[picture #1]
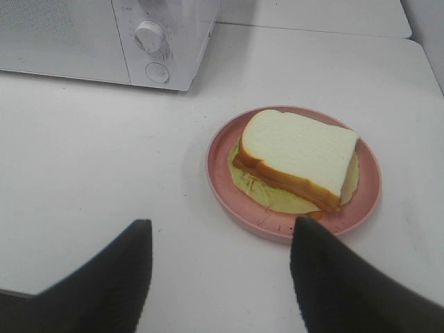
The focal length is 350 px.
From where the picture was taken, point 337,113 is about 52.5 centimeters away.
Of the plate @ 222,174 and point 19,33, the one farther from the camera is point 19,33.
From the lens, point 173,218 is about 40.1 centimeters away.
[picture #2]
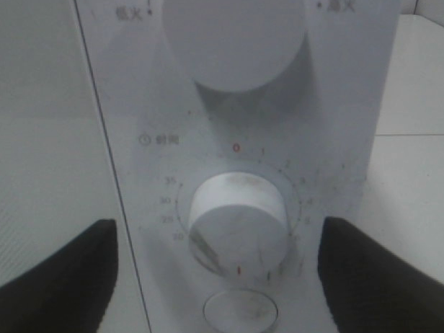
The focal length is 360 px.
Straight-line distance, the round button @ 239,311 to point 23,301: 12.1 centimeters.
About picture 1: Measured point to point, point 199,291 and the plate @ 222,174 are 13.8 centimeters apart.
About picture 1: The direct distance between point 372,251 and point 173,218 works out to 22.1 centimeters.
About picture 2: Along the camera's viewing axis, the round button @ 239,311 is 17.5 centimeters out.
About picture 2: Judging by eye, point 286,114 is 11.8 centimeters from the camera.
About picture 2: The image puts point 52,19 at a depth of 10.6 centimeters.
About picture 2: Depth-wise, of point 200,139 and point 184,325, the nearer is point 200,139.
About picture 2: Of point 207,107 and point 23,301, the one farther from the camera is point 207,107.
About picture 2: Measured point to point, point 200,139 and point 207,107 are 1.3 centimeters apart.
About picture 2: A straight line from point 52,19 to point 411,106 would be 48.9 centimeters long.
